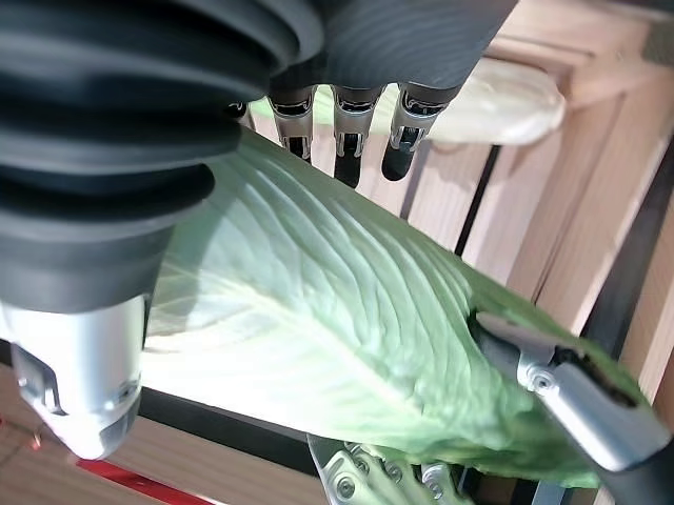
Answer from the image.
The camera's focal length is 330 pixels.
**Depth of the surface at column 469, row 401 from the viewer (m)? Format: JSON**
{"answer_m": 0.134}

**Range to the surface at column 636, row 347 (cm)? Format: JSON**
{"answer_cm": 28.6}

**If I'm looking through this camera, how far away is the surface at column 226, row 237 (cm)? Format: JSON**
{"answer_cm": 9.5}

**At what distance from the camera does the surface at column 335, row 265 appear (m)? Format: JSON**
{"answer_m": 0.107}

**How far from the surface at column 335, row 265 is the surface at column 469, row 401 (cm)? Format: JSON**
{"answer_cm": 8.1}

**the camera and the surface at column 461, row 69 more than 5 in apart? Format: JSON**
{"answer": false}

